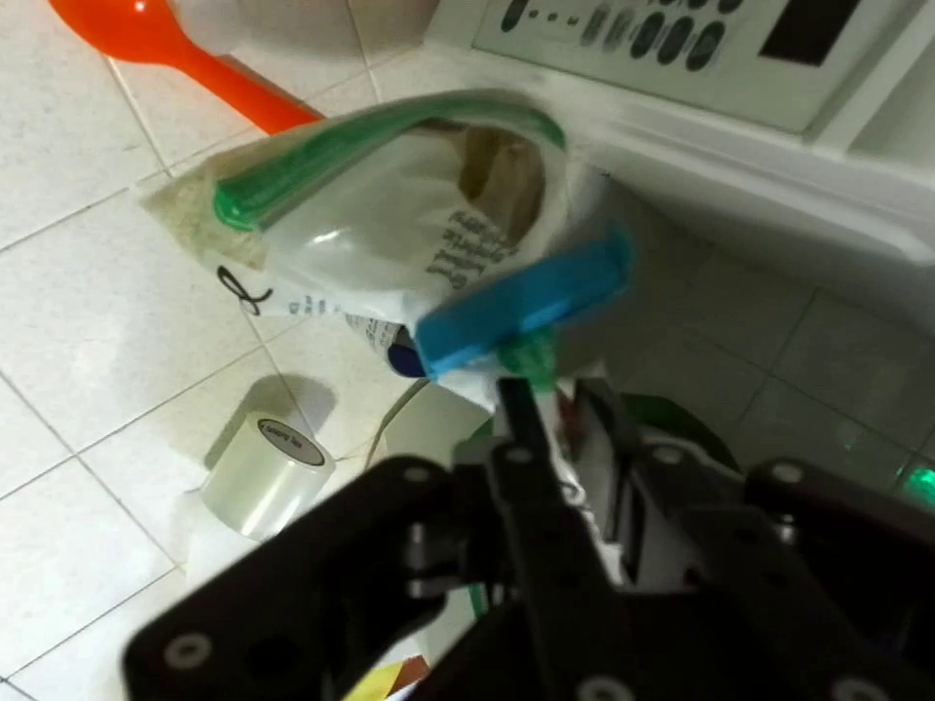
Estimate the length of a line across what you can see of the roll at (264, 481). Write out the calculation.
True span ≈ 6.4 cm
Edge pixels: (234, 528), (298, 431)
Apparent span = √((298 - 234)² + (528 - 431)²) = 116 px
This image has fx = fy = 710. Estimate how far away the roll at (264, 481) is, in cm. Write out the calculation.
Distance = focal length · true span / apparent span = 710 · 6.4 / 116 = 39.2 cm
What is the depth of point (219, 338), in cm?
37.7
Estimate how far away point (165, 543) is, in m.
0.421
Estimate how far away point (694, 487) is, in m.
0.119
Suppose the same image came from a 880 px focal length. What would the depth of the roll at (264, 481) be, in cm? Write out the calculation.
Distance = focal length · true span / apparent span = 880 · 6.4 / 116 = 48.6 cm
